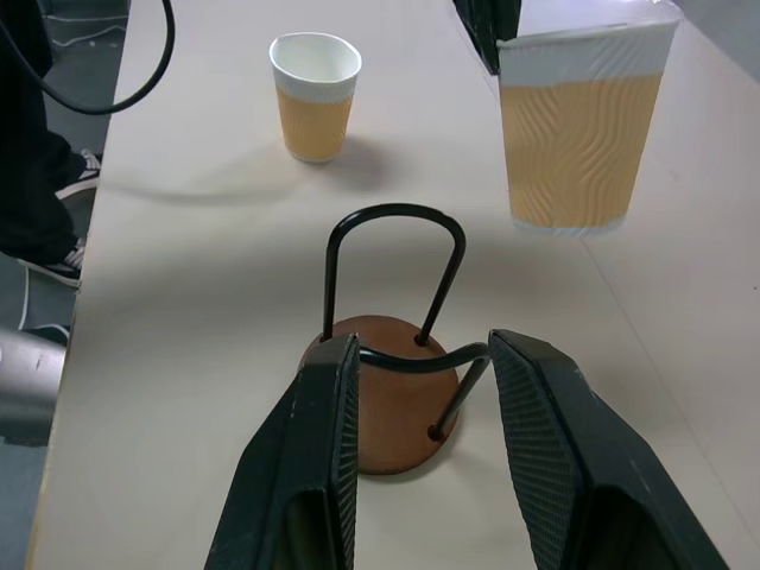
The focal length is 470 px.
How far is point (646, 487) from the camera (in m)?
0.058
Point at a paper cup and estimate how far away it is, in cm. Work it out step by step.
Position in the image: (315, 65)
Opposite edges: (311, 32), (332, 158)
Span in pixels = √((332 − 311)² + (158 − 32)²) = 128 px
True span ≈ 10.1 cm
Depth = focal length × true span ÷ span in pixels = 470 × 10.1 ÷ 128 = 37.1 cm
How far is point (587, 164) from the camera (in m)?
0.207
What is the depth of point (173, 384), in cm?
28.1
